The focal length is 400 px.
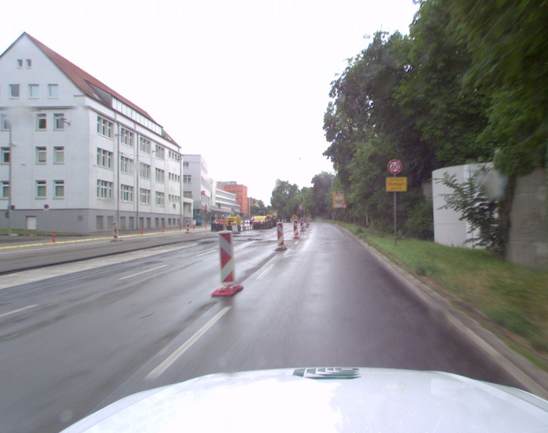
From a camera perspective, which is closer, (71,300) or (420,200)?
(71,300)

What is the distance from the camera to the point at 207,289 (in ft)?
28.3

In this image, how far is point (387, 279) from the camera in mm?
9407

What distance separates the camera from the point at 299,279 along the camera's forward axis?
387 inches

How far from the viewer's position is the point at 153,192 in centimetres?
6578

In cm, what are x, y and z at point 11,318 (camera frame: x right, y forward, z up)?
(-400, 685, -156)

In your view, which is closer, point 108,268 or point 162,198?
point 108,268

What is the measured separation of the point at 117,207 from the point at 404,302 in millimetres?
52289

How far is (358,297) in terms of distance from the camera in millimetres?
7319

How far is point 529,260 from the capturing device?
1166cm

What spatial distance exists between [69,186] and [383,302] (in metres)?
47.9

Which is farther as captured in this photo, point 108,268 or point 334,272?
point 108,268

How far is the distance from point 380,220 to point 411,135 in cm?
708

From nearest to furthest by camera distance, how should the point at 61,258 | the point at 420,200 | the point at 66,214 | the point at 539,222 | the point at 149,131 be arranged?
the point at 539,222
the point at 61,258
the point at 420,200
the point at 66,214
the point at 149,131

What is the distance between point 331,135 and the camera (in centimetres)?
6699

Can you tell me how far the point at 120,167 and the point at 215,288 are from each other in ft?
169

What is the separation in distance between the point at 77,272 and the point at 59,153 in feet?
136

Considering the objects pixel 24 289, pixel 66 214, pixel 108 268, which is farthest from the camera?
pixel 66 214

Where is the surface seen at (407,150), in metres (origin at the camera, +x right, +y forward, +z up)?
(8.54, 24.65, 4.08)

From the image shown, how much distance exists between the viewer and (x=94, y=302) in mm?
7921

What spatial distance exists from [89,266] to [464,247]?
14.4 metres

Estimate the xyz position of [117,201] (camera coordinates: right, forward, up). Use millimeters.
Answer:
(-19441, 54317, 1905)

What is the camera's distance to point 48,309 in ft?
24.9
